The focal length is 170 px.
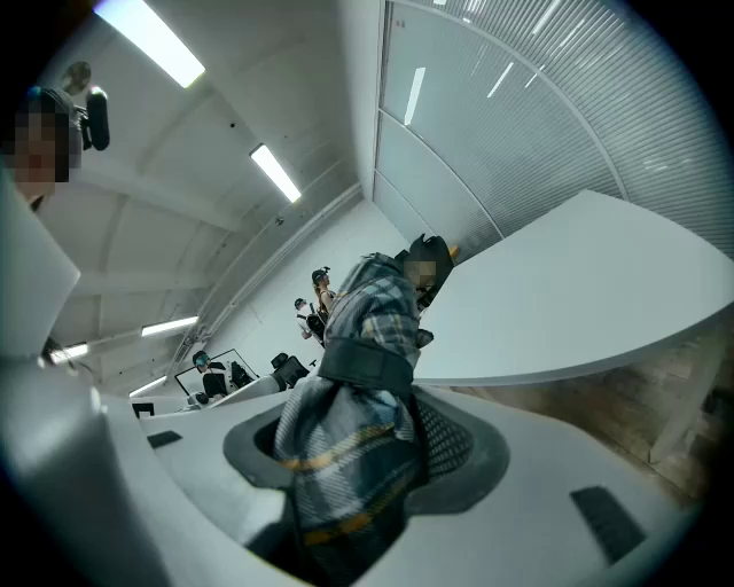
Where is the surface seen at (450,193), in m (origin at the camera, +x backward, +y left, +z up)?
(-1.476, -0.816, 1.033)

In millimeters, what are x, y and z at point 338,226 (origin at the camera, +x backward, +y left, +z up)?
(-3415, 600, 1467)

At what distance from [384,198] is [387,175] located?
604 millimetres

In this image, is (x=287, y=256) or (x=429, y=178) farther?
(x=287, y=256)

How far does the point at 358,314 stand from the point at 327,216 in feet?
11.549

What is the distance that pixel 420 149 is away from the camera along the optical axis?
4.340 feet

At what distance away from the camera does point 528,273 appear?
0.455 metres

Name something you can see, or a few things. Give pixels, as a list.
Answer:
- umbrella (364, 334)

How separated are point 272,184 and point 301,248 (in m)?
1.378

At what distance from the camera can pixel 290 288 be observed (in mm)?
3487

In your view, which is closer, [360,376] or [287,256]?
[360,376]

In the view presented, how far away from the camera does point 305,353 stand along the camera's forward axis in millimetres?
3450

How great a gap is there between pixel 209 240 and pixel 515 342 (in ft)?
13.123

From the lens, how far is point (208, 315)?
10.729 ft

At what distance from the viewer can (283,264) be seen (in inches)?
137.28

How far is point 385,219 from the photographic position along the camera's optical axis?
3333 millimetres

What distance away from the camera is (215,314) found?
332.0cm

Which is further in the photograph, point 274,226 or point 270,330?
point 270,330
